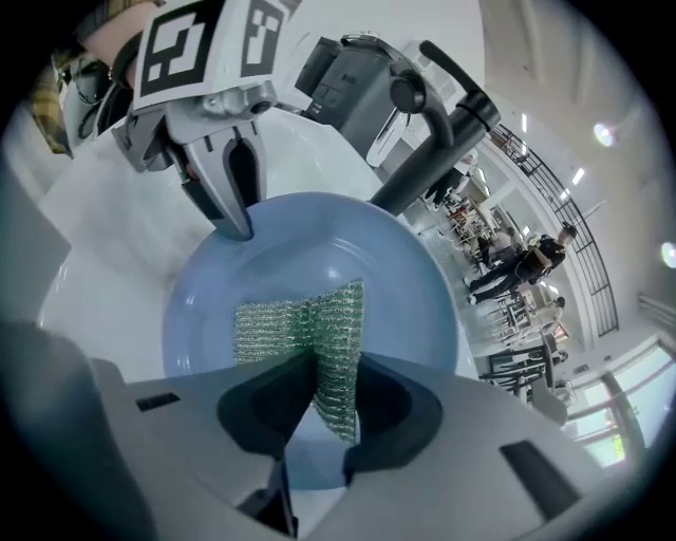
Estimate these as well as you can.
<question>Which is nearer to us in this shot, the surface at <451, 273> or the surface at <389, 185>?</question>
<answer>the surface at <389, 185></answer>
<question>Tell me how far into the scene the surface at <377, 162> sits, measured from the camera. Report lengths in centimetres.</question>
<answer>115.8 centimetres</answer>
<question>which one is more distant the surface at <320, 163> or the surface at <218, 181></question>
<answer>the surface at <320, 163></answer>
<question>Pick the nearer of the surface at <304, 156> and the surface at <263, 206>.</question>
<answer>the surface at <263, 206></answer>
